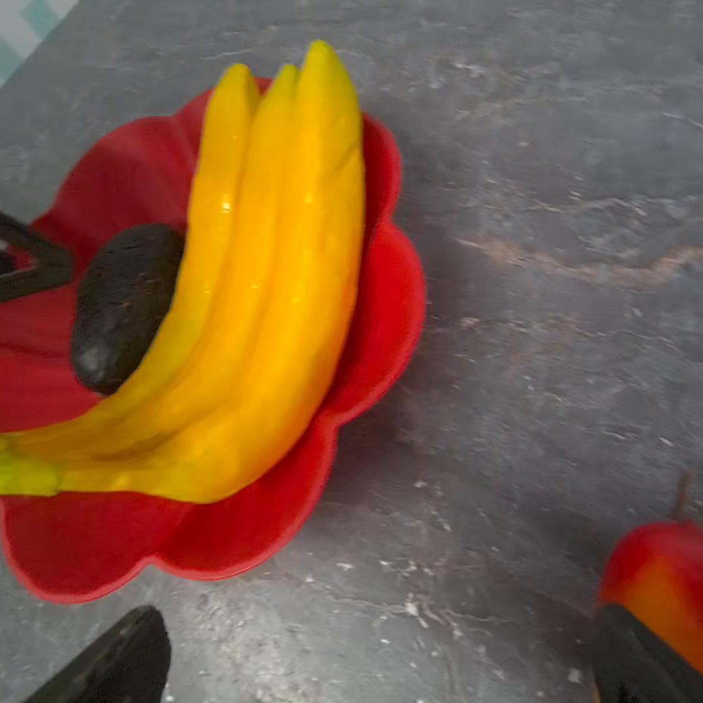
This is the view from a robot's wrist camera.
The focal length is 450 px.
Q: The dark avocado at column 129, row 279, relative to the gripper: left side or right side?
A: Left.
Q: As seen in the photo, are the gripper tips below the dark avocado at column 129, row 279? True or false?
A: True.
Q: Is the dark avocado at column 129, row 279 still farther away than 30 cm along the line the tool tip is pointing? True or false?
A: False.
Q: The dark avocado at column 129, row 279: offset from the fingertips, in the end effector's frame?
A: Left: 12.9 cm, then up: 2.7 cm, then forward: 17.4 cm.
